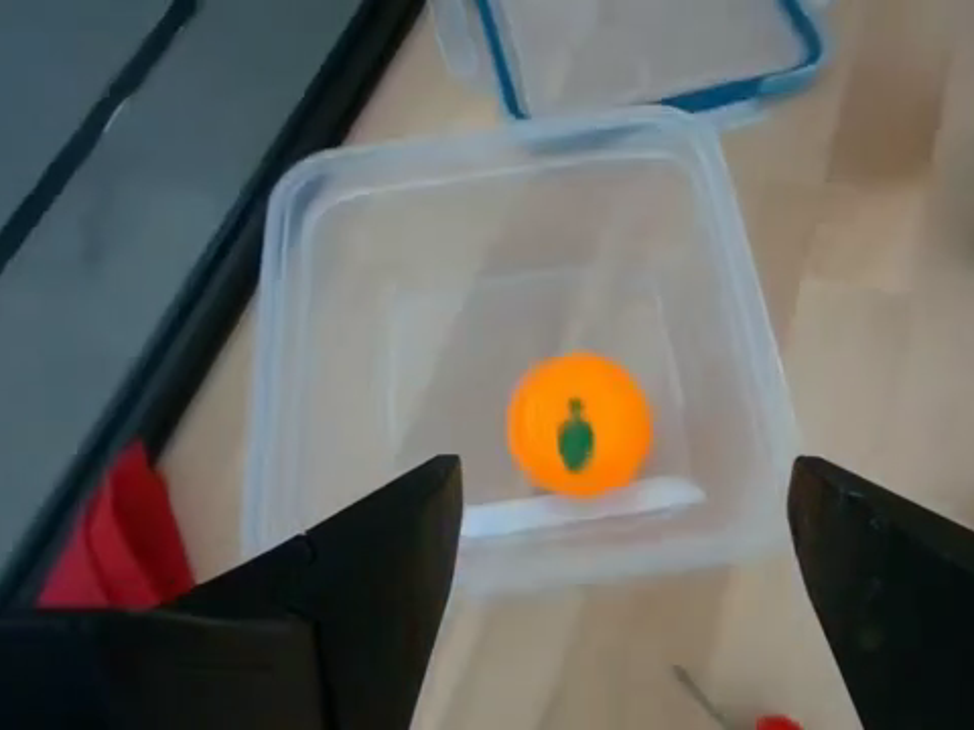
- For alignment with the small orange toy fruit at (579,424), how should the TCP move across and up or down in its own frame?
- 0.8 centimeters left, 3.6 centimeters down
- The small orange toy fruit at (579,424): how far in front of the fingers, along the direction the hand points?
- 10.3 centimeters
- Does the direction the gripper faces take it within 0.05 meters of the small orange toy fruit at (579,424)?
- yes
